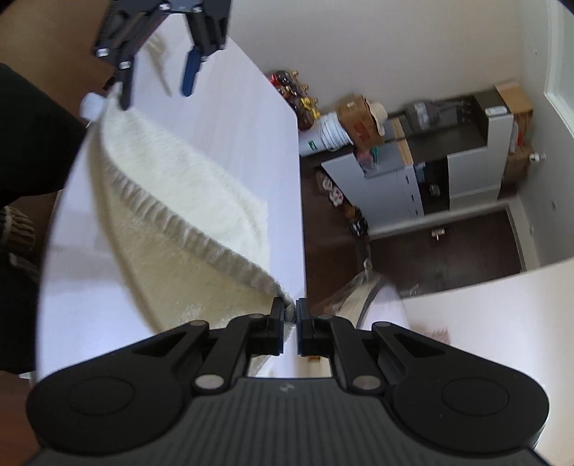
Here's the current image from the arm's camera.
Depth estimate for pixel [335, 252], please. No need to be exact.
8 feet
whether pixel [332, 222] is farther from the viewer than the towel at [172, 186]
yes
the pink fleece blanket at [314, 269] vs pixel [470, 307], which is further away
pink fleece blanket not visible
